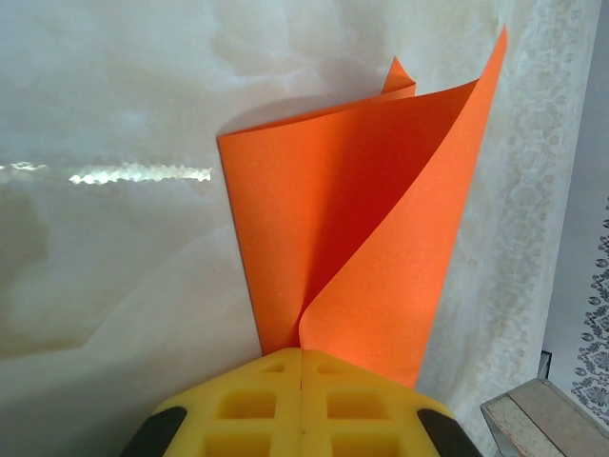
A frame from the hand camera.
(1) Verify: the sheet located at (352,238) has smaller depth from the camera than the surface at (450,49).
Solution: yes
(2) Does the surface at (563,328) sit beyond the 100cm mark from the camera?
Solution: no
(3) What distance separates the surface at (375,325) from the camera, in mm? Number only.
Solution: 103
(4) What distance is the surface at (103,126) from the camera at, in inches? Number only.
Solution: 2.2
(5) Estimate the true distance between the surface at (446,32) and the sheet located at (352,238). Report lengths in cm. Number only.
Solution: 9.7
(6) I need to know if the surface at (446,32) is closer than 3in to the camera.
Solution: no
